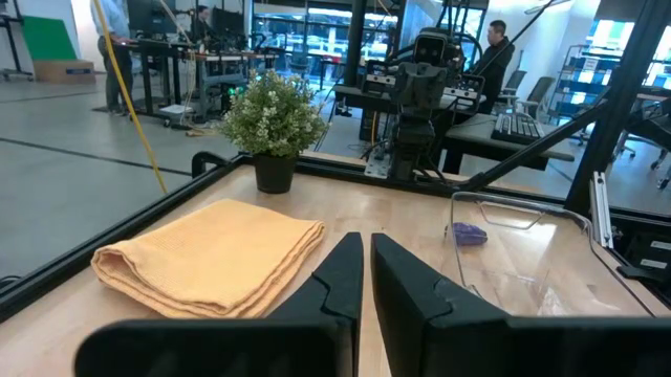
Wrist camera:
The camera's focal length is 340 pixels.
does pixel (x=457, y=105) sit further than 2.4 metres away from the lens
no

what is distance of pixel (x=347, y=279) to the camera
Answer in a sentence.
It's about 0.074 metres away.

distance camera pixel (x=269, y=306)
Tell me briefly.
0.369 metres.

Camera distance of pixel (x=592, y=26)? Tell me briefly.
Somewhere near 3.983 metres.

